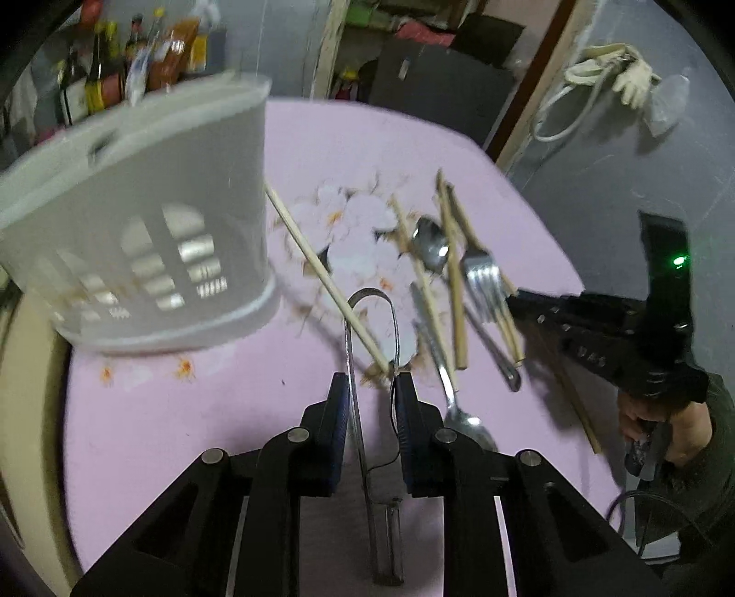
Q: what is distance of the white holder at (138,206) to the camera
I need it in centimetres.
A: The depth is 6.5 cm.
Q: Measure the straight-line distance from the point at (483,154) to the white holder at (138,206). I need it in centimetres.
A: Best guess: 48.4 cm.
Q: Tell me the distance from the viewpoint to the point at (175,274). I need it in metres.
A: Roughly 0.099 m.
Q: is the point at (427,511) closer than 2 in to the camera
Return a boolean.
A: False
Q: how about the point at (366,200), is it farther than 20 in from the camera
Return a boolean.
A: False
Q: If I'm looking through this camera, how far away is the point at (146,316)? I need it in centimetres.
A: About 11.0 cm.
